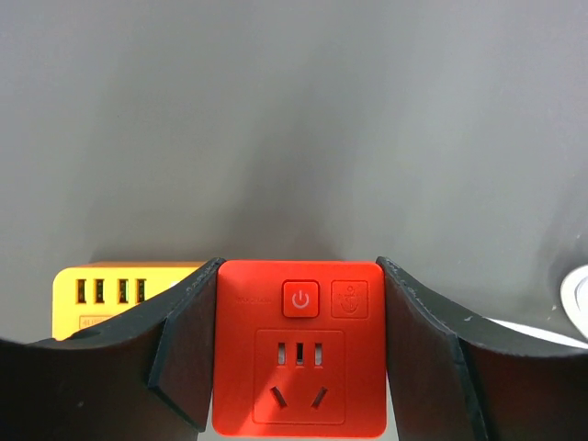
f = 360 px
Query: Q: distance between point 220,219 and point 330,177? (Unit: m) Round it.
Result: 0.07 m
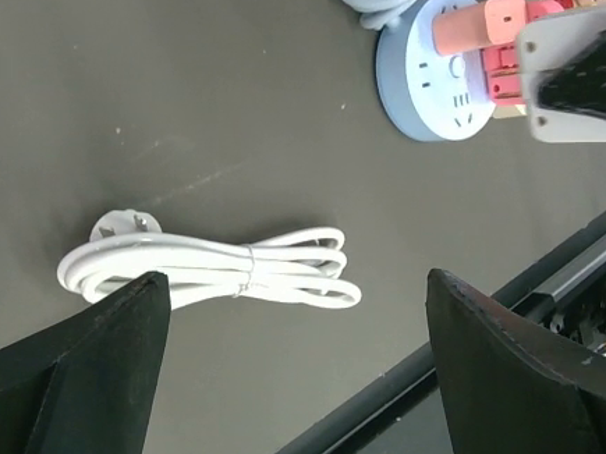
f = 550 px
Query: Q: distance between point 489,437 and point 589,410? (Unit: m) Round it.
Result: 0.04 m
